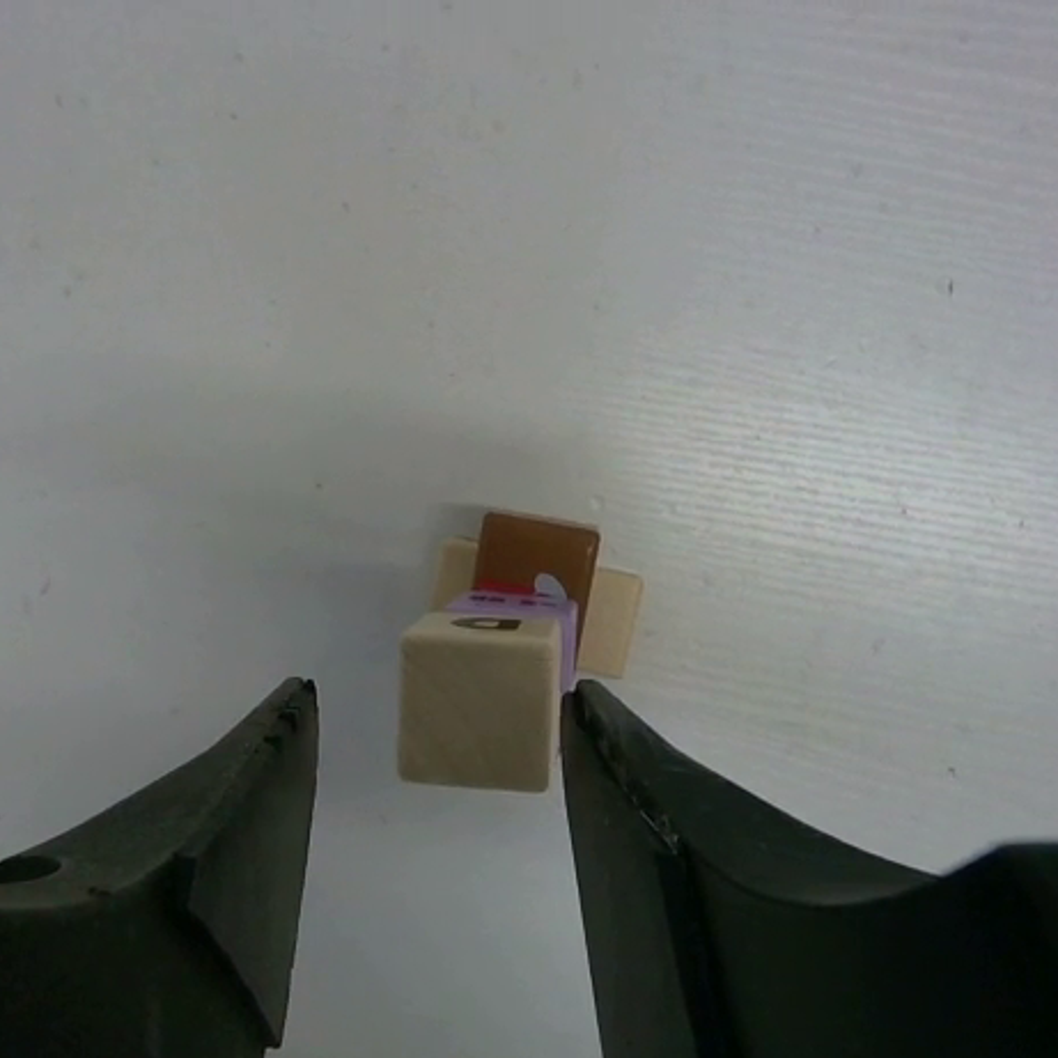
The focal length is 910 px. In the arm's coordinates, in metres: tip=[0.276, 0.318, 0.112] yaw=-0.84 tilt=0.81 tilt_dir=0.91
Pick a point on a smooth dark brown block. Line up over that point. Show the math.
Smooth dark brown block: pixel (535, 558)
Spot straight below the gripper: (456, 678)
Error right in the image ≈ 0.009 m
Error up in the image ≈ 0.019 m
Image right, in the arm's axes = (cos(yaw), sin(yaw)) = (cos(-0.84), sin(-0.84)) = (0.667, -0.745)
Image up, in the arm's axes = (-sin(yaw), cos(yaw)) = (0.745, 0.667)
Move = error right × image right + error up × image up = 0.009 × (0.667, -0.745) + 0.019 × (0.745, 0.667) = (0.020, 0.006) m
New position = tip + move = (0.276, 0.318) + (0.020, 0.006) = (0.296, 0.324) m
Length of the move = √(0.020² + 0.006²) = 0.021 m
Lined up before moving (within 0.02 m)? 0.021 ≥ 0.02, so no
